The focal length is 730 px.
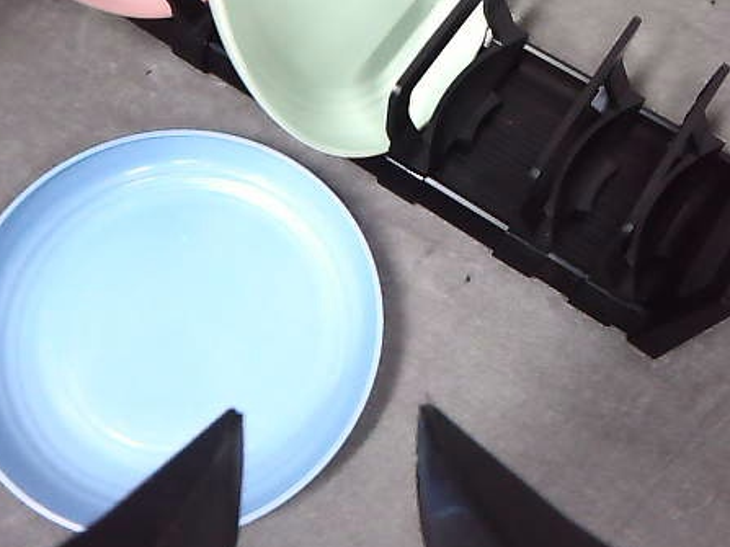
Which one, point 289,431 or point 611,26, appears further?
point 611,26

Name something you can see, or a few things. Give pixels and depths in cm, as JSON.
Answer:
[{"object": "rack", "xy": [606, 191], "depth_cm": 40.4}, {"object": "blue plate", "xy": [167, 322], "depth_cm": 36.8}]

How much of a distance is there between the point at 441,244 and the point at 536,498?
31.0 centimetres

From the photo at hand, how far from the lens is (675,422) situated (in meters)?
0.370

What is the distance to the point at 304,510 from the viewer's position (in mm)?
346

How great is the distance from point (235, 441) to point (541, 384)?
28.5 centimetres

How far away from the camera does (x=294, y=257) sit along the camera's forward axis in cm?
38.2

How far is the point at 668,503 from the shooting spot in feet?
1.170

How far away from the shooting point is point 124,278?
374 millimetres

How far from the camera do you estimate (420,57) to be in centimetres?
34.2

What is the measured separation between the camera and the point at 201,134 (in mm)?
380

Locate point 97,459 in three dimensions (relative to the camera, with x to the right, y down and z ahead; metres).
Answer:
(-0.124, 0.086, 0.338)

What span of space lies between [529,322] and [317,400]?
0.383 ft

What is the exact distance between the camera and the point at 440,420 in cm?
11.6

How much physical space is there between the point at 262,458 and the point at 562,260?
17.6 cm

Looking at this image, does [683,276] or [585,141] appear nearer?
[683,276]

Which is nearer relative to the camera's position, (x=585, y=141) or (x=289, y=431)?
(x=289, y=431)

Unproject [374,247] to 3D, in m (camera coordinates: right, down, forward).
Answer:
(0.005, -0.014, 0.394)
